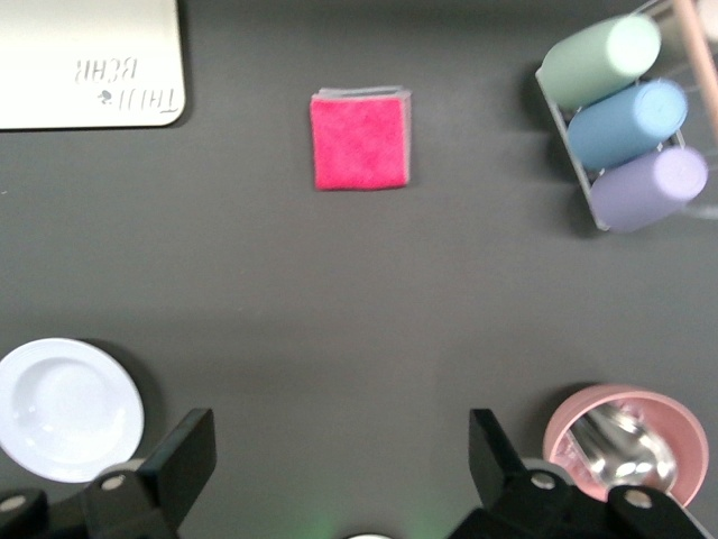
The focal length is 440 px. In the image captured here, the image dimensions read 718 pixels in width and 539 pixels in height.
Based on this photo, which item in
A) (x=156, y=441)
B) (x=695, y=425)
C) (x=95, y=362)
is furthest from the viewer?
(x=156, y=441)

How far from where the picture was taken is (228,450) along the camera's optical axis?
2.146ft

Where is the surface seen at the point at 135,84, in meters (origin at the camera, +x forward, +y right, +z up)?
(0.558, -0.295, 0.242)

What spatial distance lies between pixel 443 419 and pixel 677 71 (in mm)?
512

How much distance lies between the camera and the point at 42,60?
0.556m

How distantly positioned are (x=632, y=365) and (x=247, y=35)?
2.259ft

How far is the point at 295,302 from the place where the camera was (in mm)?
610

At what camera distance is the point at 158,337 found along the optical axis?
62.5 cm

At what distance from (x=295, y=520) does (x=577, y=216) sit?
613 millimetres

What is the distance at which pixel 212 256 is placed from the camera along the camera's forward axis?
600 mm

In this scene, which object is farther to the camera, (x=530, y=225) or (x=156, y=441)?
(x=156, y=441)

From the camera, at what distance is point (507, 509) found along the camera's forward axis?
0.096 m

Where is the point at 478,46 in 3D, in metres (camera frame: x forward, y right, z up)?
(0.542, 0.146, 0.282)

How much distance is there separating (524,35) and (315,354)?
50.1 centimetres

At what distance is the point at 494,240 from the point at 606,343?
220mm

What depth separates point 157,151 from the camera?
576 millimetres

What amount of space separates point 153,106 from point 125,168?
93 millimetres

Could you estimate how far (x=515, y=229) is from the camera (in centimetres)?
58.3

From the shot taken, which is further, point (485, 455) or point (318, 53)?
point (318, 53)

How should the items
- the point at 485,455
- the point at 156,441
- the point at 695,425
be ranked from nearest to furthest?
1. the point at 485,455
2. the point at 695,425
3. the point at 156,441

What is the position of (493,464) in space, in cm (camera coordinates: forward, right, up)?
(11.9, 3.6, -5.3)

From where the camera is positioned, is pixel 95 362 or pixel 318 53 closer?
pixel 318 53

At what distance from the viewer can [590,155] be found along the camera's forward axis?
0.483 meters
